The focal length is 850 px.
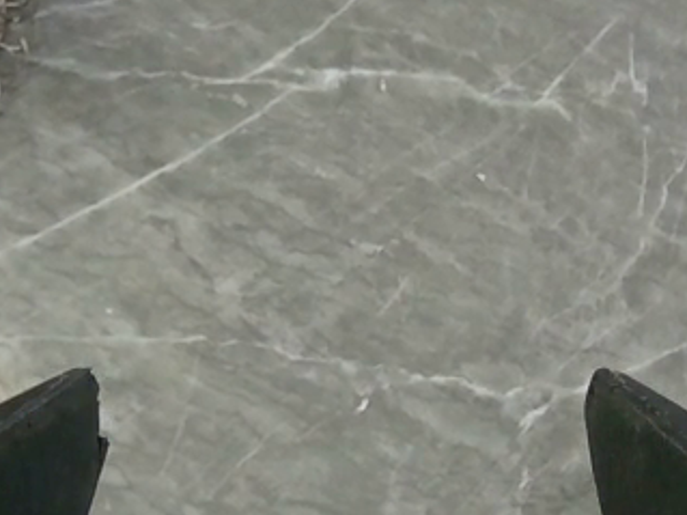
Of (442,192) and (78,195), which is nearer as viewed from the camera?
(78,195)

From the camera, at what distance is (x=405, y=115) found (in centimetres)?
48.5

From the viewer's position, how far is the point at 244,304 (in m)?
0.417

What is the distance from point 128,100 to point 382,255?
0.505 feet

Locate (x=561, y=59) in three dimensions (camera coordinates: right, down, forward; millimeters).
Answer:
(137, -124, 532)

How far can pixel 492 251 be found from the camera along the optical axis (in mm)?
466

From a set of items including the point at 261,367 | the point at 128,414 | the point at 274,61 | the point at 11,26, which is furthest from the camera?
the point at 274,61

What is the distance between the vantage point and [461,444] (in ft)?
1.375

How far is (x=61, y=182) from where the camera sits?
417 millimetres

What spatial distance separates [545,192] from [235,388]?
0.215m

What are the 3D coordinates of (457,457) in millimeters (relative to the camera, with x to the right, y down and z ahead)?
(57, 99, 416)

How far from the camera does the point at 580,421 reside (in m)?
0.441

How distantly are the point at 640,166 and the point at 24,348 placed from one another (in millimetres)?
366

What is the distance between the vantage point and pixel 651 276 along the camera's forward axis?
488mm

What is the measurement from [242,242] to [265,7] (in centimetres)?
14.6

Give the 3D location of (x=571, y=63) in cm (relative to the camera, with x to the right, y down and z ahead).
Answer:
(14.4, -12.2, 53.3)

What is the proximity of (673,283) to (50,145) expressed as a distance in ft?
1.154

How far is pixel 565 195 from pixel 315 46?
0.168 m

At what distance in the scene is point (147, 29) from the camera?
1.515 ft

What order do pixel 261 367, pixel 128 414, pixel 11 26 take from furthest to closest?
pixel 11 26
pixel 261 367
pixel 128 414

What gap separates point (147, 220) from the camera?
421mm

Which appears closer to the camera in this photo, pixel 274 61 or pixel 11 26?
pixel 11 26

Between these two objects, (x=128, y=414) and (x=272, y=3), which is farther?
(x=272, y=3)
